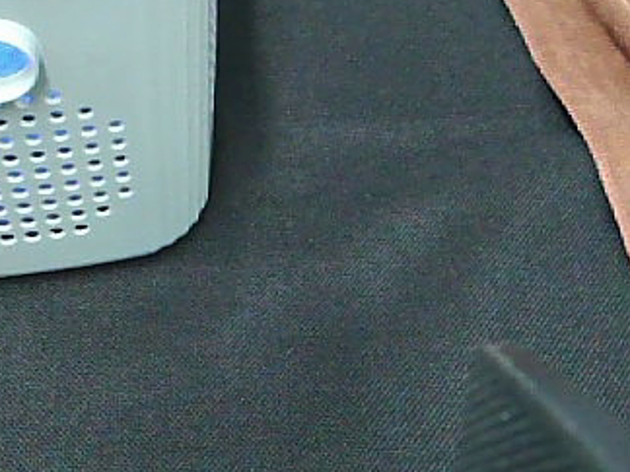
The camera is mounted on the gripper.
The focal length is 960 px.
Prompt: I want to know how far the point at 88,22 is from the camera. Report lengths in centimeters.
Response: 29.9 cm, roughly.

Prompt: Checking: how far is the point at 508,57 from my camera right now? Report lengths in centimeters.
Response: The point at 508,57 sits about 52.6 cm away.

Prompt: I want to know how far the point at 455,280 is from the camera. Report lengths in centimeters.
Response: Approximately 43.6 cm.

